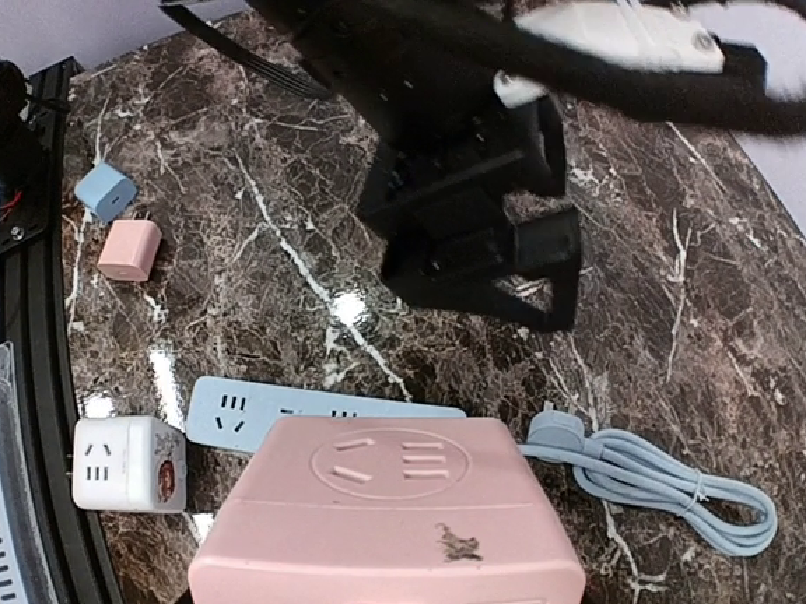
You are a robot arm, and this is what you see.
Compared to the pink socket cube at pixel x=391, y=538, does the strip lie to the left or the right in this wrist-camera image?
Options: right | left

left

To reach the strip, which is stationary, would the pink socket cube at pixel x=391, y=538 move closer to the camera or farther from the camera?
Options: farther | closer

farther

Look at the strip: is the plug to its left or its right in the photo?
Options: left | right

right

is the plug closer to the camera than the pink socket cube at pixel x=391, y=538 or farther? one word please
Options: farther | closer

farther

